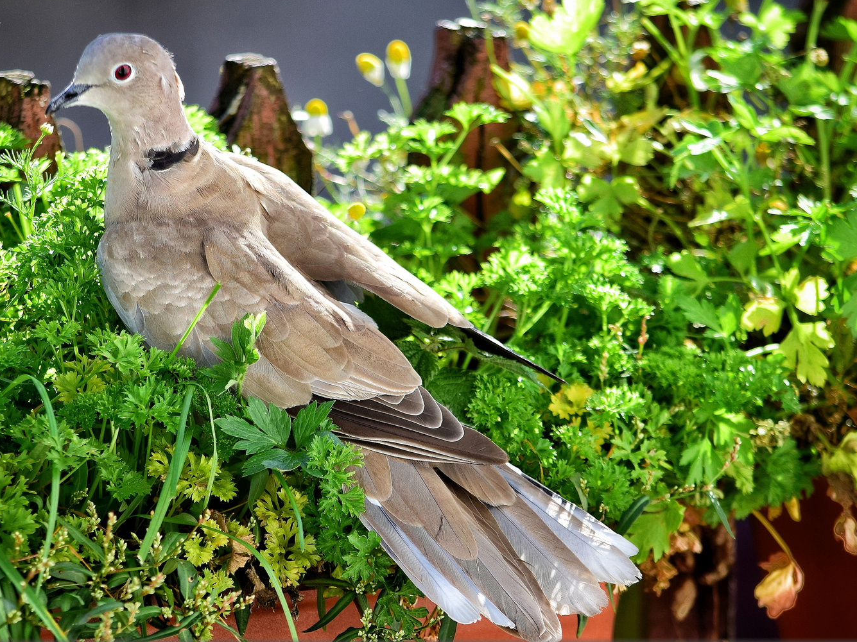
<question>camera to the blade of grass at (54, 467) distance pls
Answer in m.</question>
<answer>0.335 m</answer>
